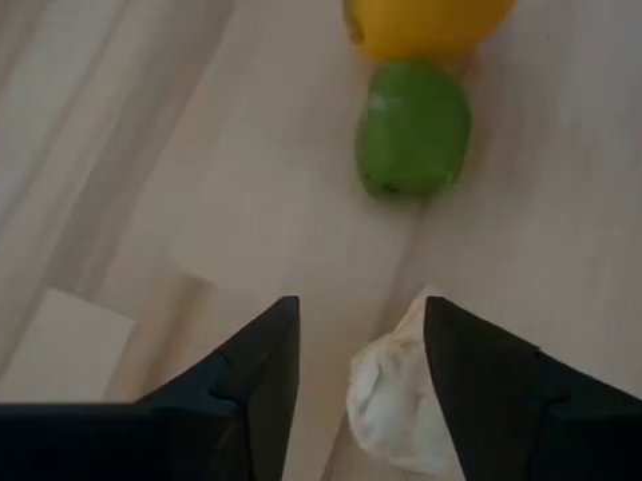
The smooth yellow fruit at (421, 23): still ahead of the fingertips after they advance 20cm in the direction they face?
No
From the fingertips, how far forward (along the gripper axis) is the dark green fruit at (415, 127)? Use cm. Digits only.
6
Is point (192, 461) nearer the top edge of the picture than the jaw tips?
No
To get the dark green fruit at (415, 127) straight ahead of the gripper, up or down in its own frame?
up
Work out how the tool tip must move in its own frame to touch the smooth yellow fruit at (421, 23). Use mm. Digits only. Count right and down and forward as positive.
+24, -78, +79
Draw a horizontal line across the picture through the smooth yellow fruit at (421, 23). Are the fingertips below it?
Yes
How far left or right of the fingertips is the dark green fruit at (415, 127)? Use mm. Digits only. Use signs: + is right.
+20
